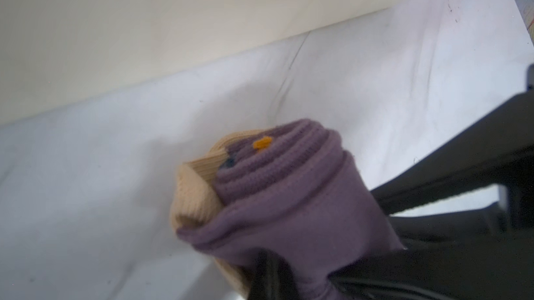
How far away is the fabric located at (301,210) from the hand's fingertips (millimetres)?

39 mm

